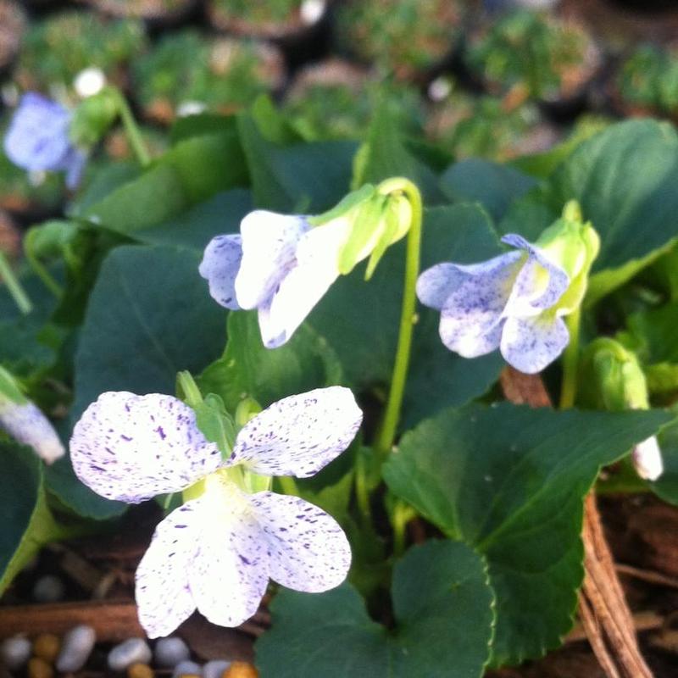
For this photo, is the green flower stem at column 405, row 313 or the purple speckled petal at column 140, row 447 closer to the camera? The purple speckled petal
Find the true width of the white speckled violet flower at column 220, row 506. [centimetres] 2.8 cm
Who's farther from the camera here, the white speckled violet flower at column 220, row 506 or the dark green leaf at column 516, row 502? The dark green leaf
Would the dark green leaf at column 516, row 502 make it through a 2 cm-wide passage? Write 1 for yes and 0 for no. 0
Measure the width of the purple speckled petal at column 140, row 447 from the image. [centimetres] 1.0 cm
